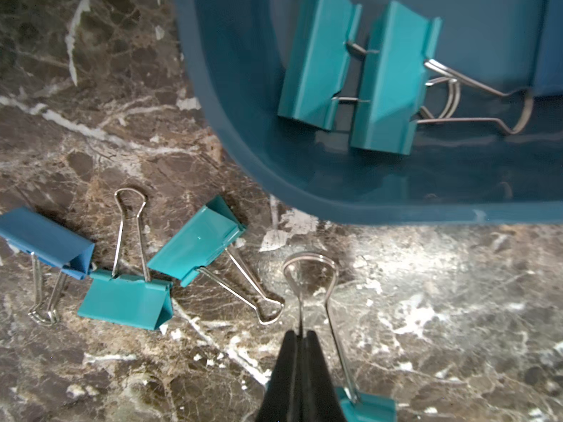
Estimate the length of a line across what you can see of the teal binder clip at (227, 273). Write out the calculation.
True size ≈ 8.1 cm
Endpoints: (181, 228), (275, 320)
Apparent size = √((275 − 181)² + (320 − 228)²) = 132 px
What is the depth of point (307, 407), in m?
0.058
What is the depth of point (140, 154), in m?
0.139
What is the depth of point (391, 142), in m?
0.107
